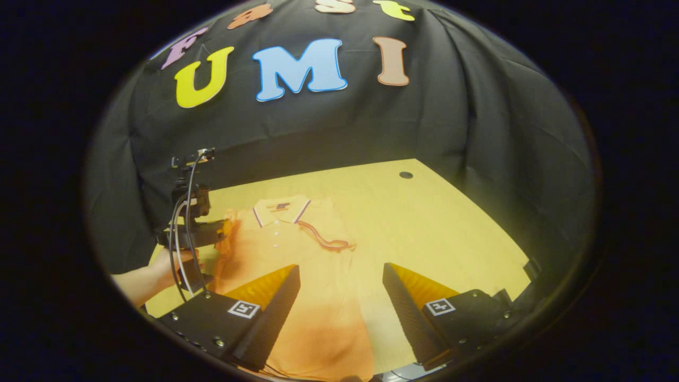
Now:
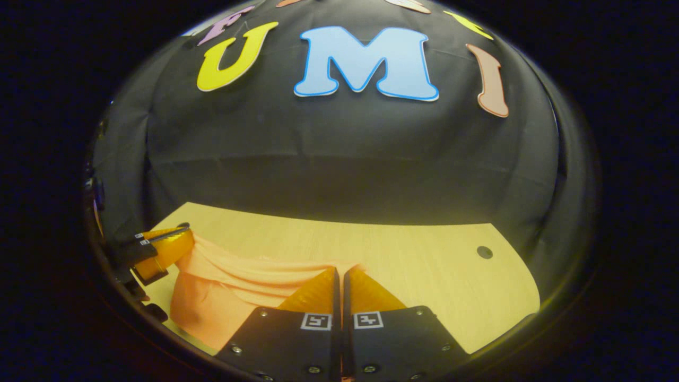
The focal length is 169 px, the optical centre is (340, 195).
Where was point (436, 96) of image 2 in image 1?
[345, 85]
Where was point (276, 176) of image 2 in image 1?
[256, 154]
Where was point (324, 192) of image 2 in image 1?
[288, 157]
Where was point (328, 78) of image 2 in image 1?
[277, 87]
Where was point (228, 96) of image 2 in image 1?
[207, 108]
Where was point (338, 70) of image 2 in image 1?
[282, 80]
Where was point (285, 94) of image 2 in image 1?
[250, 101]
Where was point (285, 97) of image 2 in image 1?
[250, 103]
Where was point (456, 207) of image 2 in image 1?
[380, 151]
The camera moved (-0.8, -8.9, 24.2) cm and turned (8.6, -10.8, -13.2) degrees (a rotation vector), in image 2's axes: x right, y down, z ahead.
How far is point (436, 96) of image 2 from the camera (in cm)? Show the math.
Same point in image 1: (345, 85)
Lens distortion: too large to triangulate
Depth by eye ~ 28.3 cm
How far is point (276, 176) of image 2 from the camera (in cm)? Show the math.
Same point in image 1: (256, 154)
Lens distortion: too large to triangulate
Depth by eye ~ 40.5 cm
